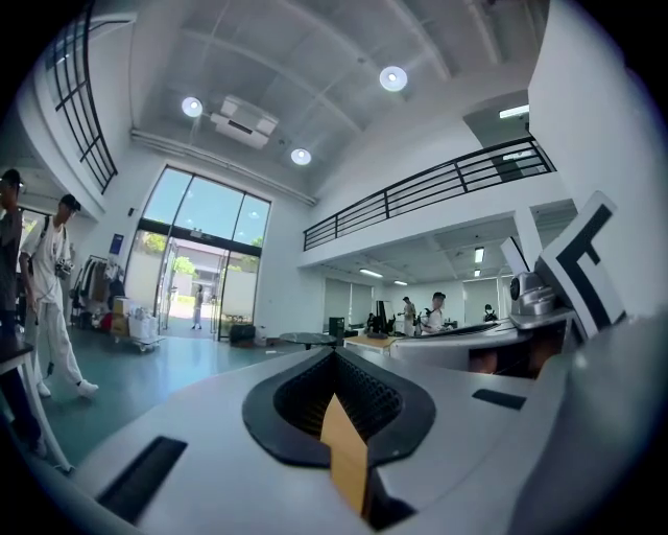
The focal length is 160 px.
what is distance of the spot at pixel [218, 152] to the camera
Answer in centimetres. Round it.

309

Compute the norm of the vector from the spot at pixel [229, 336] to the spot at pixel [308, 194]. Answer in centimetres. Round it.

482

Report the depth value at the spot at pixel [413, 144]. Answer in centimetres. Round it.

251

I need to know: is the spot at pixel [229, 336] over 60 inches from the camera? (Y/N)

Y

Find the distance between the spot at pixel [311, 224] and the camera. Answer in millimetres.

4962

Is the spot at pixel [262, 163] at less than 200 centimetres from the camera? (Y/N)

N

